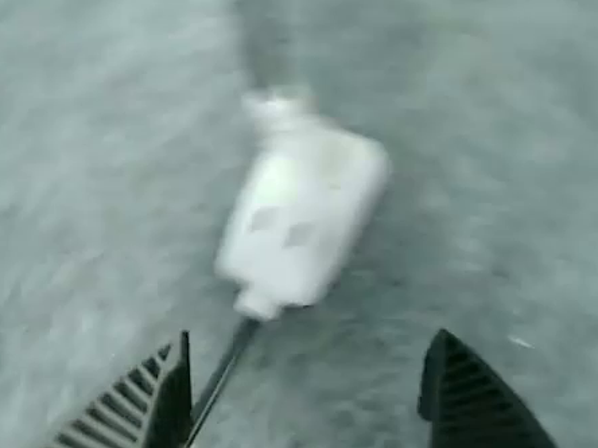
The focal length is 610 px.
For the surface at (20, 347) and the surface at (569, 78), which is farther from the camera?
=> The surface at (20, 347).
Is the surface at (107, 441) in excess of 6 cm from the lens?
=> Yes.
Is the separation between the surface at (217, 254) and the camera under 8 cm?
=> No.
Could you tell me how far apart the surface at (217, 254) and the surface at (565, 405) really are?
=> 9.7 cm.
